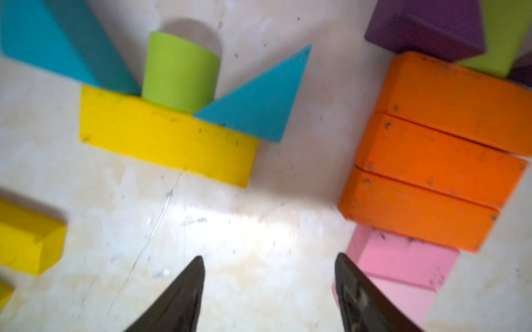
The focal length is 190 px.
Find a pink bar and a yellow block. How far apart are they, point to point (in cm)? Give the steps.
Pink bar: at (394, 257), depth ~ 11.5 cm
Yellow block: at (128, 126), depth ~ 9.4 cm
Offset in the image plane ~ 16.5 cm
Depth offset = 11.5 - 9.4 = 2.1 cm
Straight-line distance = sqrt(offset in the image plane**2 + depth offset**2) = sqrt(16.5**2 + 2.1**2) = 16.6 cm
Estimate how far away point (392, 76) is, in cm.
9.8
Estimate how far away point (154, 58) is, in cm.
8.6
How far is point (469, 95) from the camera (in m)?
0.093
